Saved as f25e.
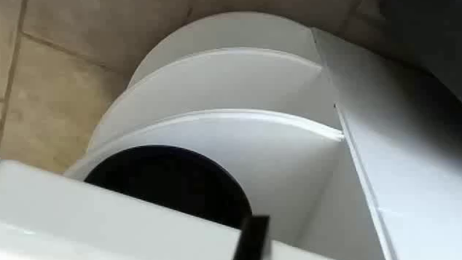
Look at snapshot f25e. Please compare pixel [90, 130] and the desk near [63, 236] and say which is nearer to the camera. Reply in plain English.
When pixel [90, 130] and the desk near [63, 236] are compared by distance to the camera, the closer is the desk near [63, 236].
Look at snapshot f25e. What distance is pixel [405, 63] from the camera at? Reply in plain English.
The camera sees pixel [405, 63] at a depth of 1140 mm.
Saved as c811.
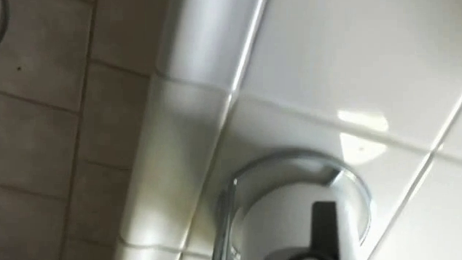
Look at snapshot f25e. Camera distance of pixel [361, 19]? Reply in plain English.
Relative to the camera, pixel [361, 19] sits at a depth of 1131 mm.
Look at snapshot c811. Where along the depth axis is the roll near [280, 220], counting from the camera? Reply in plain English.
From where the picture was taken, the roll near [280, 220] is about 367 mm away.
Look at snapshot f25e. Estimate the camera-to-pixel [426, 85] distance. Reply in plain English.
Pixel [426, 85] is at a depth of 1010 mm.
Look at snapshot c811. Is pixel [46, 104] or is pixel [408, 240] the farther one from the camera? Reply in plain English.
Of pixel [46, 104] and pixel [408, 240], the more remote from the camera is pixel [46, 104].
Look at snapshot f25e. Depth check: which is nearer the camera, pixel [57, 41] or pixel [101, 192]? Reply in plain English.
Between pixel [57, 41] and pixel [101, 192], the one more in the foreground is pixel [101, 192].
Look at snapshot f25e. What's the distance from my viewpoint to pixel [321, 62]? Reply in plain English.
From where the picture was taken, pixel [321, 62] is about 842 mm away.
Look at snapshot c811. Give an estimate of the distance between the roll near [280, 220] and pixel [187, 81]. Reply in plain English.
The estimated distance from pixel [187, 81] to the roll near [280, 220] is 113 mm.
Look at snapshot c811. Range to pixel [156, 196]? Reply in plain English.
Pixel [156, 196] lies at roughly 417 mm from the camera.
